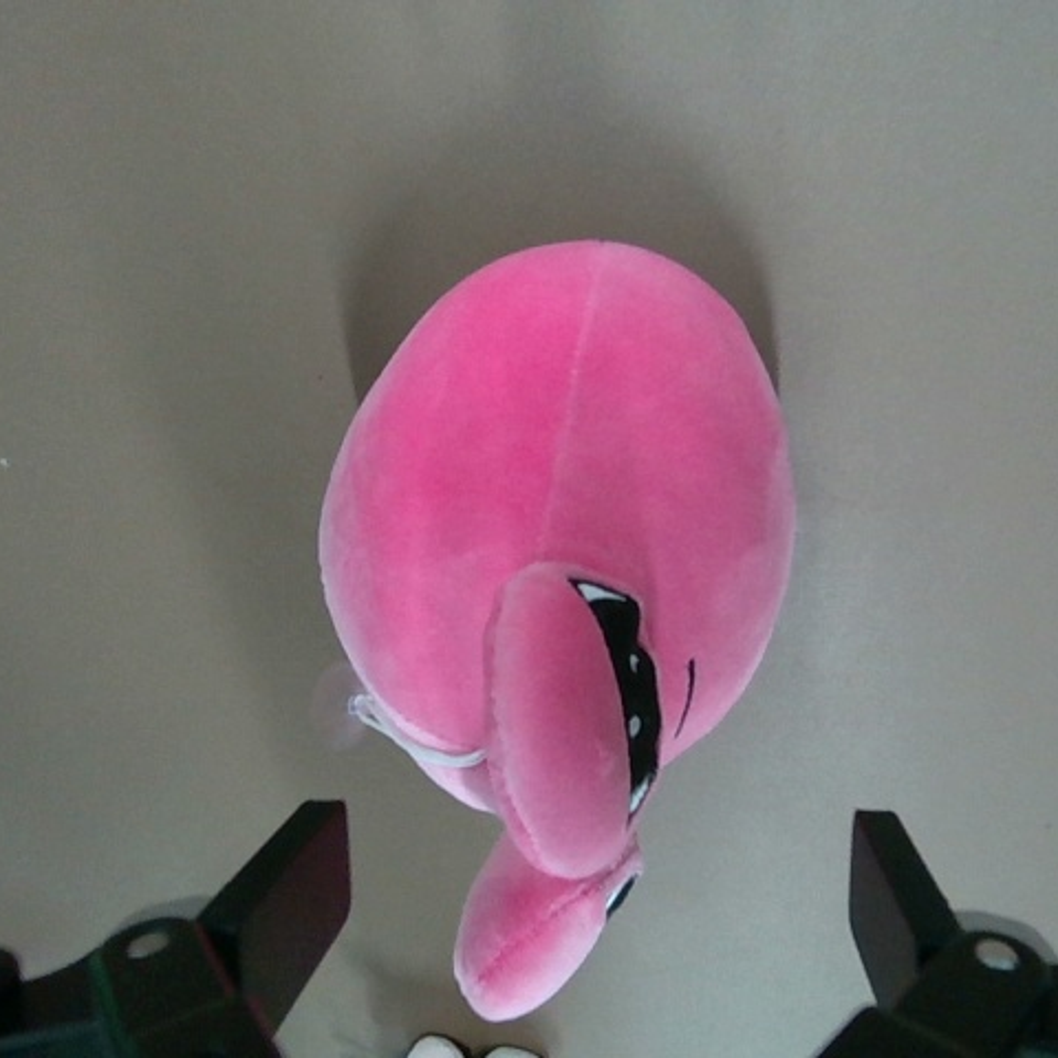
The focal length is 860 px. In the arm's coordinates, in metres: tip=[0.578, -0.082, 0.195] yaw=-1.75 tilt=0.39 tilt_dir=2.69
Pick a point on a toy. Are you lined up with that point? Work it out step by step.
Toy: at (556, 523)
Spot straight below the gripper: (604, 844)
Offset right in the image ≈ -0.017 m
Offset up in the image ≈ 0.044 m
Image right, in the arm's axes = (cos(yaw), sin(yaw)) = (cos(-1.75), sin(-1.75)) = (-0.178, -0.984)
Image up, in the arm's axes = (-sin(yaw), cos(yaw)) = (0.984, -0.178)
Move = offset right × image right + offset up × image up = -0.017 × (-0.178, -0.984) + 0.044 × (0.984, -0.178) = (0.046, 0.009) m
Target = tip + move = (0.578, -0.082) + (0.046, 0.009) = (0.624, -0.073) m
Length of the move = √(0.046² + 0.009²) = 0.047 m
Lined up (within 0.02 m)? 0.047 ≥ 0.02, so no
